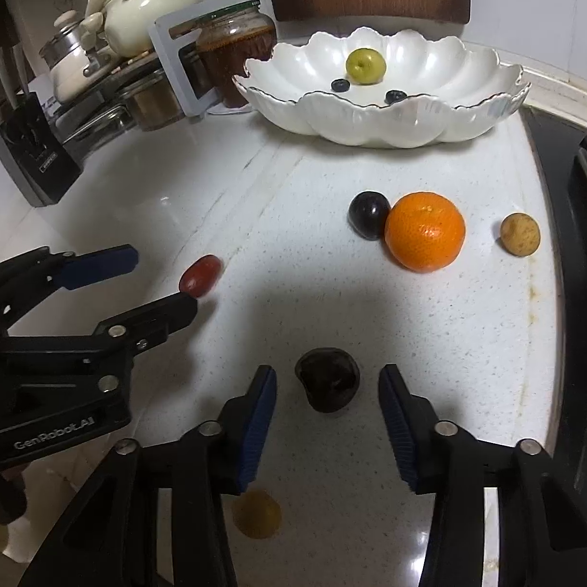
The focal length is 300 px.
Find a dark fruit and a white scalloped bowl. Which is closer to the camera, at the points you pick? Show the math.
Dark fruit: pixel (369, 207), depth ~ 16.4 cm
White scalloped bowl: pixel (458, 89), depth ~ 25.9 cm
Compare the depths: 16.4 < 25.9
Answer: dark fruit
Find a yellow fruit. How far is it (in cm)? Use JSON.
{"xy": [366, 68], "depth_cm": 26.6}
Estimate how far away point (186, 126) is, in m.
0.336
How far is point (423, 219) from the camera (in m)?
0.141
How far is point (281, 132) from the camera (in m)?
0.268
